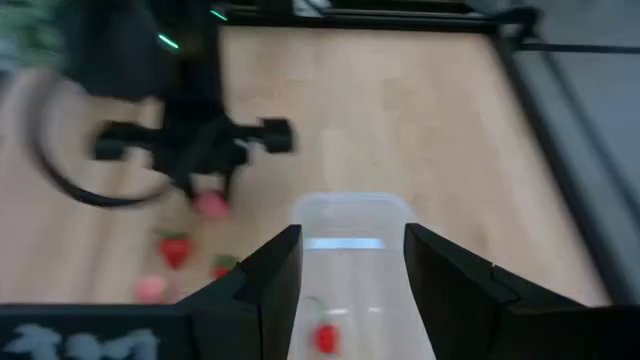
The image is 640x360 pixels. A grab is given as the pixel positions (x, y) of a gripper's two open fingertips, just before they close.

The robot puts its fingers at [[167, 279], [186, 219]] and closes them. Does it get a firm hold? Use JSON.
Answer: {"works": false, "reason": "slips"}

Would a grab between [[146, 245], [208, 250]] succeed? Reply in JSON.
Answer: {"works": true}

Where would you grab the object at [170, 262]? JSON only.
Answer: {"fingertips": [[157, 246], [196, 252]]}

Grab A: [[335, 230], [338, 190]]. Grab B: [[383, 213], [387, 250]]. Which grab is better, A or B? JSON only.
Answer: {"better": "A", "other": "finger_hits_object"}

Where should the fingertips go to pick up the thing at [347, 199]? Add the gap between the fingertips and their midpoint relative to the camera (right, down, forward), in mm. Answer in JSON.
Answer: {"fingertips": [[341, 229], [344, 190]], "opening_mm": 47, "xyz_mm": [24, 30, 359]}

